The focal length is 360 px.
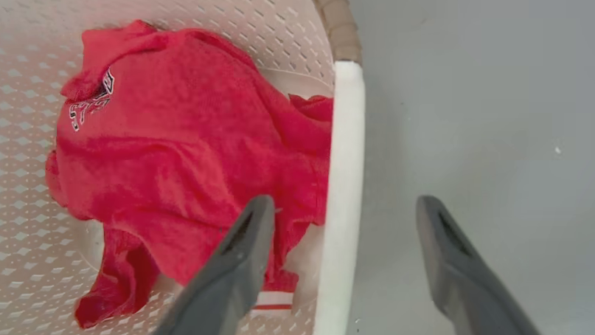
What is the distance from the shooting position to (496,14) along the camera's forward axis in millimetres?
259

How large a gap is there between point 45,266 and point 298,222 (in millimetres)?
224

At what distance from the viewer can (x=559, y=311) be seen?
0.779ft

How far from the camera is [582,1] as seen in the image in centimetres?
24.1

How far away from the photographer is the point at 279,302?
0.26 meters

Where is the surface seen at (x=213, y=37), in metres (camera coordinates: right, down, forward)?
(-0.056, -0.087, 0.255)

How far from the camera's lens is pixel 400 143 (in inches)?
10.96

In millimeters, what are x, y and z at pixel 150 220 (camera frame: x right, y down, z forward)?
(-88, 32, 228)

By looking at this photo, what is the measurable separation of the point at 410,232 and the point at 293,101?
13.2 centimetres

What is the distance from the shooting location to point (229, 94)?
236 mm

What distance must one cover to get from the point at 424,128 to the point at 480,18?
9.1 cm

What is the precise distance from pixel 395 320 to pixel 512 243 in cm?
10.7

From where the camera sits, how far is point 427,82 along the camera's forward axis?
0.27 metres

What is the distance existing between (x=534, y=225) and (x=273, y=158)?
0.635ft

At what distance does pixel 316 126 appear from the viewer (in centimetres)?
24.5

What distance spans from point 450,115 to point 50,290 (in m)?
0.34

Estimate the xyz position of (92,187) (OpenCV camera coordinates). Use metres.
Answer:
(-0.127, 0.013, 0.239)

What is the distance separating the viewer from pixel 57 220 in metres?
0.34
